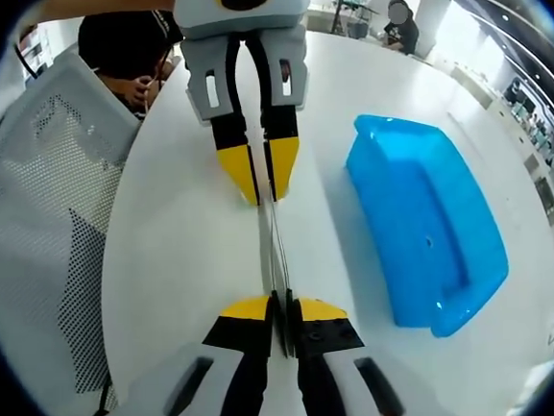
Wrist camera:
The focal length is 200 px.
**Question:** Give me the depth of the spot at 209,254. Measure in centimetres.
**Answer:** 13.6 centimetres from the camera.

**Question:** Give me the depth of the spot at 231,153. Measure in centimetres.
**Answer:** 12.7 centimetres from the camera.

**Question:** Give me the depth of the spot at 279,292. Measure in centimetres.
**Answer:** 12.7 centimetres from the camera.

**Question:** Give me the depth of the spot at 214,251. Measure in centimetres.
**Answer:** 13.8 centimetres from the camera.

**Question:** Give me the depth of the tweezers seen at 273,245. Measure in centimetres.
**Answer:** 14.3 centimetres from the camera.

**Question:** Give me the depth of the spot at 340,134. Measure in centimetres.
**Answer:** 20.7 centimetres from the camera.

